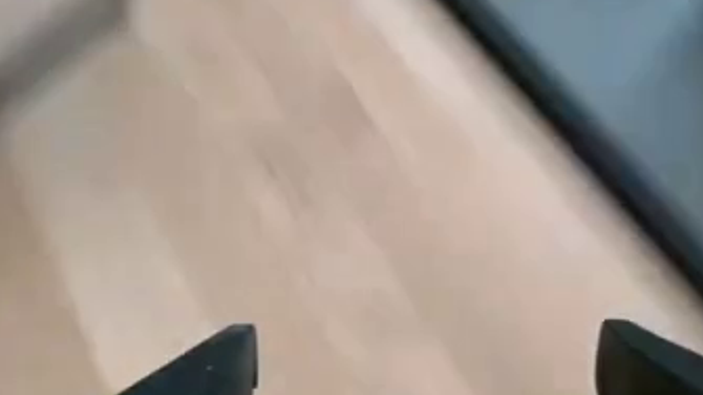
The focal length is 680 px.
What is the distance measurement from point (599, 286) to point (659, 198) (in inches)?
3.14

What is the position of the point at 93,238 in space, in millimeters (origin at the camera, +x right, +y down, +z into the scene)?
(-112, 18, 293)

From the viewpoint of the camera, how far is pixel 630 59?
2256 millimetres

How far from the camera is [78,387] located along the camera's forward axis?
250 mm

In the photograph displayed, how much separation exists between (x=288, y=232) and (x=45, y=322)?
0.372ft

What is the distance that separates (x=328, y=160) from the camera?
36.0 cm

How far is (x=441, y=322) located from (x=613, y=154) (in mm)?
177

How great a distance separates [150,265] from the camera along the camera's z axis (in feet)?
0.956

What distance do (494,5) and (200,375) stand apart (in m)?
0.446

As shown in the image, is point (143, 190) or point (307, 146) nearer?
point (143, 190)

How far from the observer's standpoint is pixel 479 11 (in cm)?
47.6

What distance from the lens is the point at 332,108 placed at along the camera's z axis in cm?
38.7

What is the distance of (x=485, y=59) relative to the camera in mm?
459

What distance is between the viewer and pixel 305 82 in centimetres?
39.6

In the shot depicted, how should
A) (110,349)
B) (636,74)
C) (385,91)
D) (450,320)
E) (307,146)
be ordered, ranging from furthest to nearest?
1. (636,74)
2. (385,91)
3. (307,146)
4. (450,320)
5. (110,349)

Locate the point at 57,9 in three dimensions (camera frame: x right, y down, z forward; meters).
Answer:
(-0.163, -0.104, 0.381)

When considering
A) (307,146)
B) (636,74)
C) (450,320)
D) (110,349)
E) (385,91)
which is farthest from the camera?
(636,74)

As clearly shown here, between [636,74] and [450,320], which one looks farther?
[636,74]

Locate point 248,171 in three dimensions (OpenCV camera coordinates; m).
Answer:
(-0.051, -0.013, 0.341)

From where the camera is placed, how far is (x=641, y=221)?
1.295 feet

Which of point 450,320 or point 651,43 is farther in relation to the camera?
point 651,43

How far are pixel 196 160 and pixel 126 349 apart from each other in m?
0.107

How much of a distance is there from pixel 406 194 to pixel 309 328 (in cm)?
10.0
